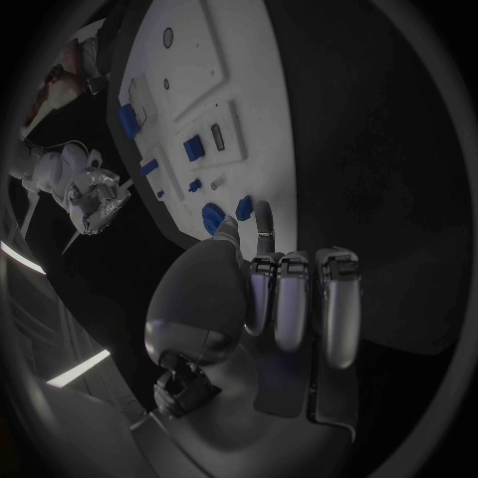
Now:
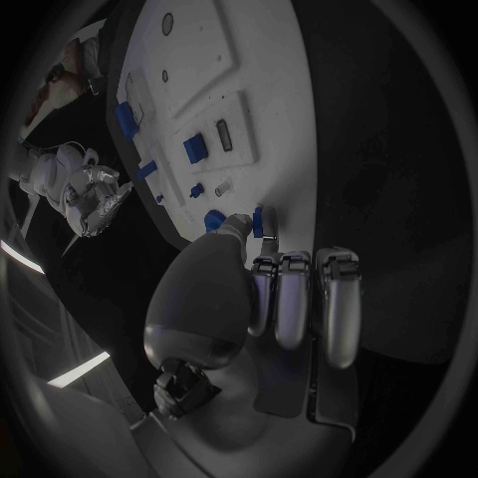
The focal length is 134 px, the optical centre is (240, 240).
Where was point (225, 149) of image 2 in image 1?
[219, 149]
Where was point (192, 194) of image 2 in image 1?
[191, 189]
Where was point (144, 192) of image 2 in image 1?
[145, 189]
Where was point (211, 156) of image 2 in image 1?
[207, 155]
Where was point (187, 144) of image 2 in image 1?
[187, 145]
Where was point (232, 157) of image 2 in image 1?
[225, 156]
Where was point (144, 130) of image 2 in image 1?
[146, 131]
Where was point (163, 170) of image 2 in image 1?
[164, 168]
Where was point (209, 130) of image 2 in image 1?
[205, 133]
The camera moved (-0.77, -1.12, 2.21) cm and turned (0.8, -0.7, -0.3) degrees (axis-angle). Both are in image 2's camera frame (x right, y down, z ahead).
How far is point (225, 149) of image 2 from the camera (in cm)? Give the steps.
Same point in image 1: (219, 149)
Lens distortion: too large to triangulate
Depth by eye ≈ 11.8 cm
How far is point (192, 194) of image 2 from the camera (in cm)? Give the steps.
Same point in image 1: (191, 189)
Lens distortion: too large to triangulate
Depth by eye ≈ 18.5 cm
